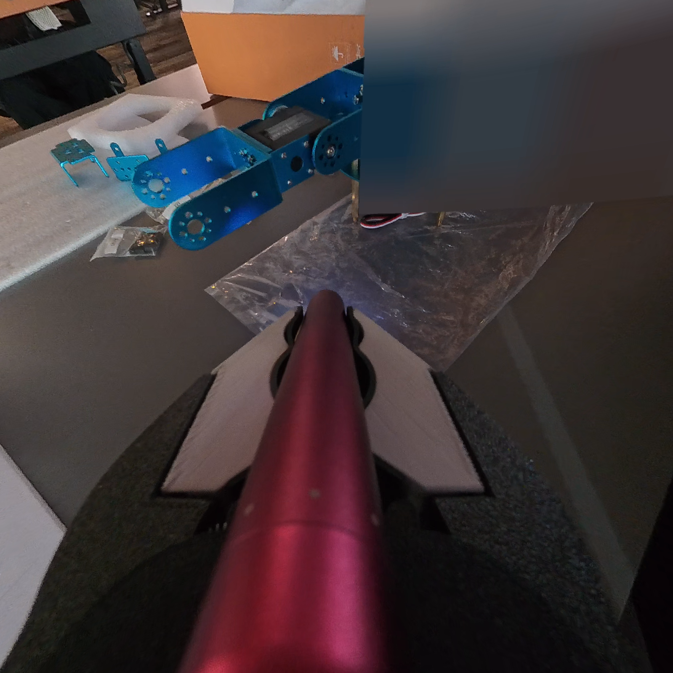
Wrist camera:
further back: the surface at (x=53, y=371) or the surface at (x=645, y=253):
the surface at (x=645, y=253)
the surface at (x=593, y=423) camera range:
171 millimetres
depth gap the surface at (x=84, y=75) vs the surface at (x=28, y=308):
1070 millimetres
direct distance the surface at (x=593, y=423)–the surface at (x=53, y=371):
336 millimetres
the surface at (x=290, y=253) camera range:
256 millimetres
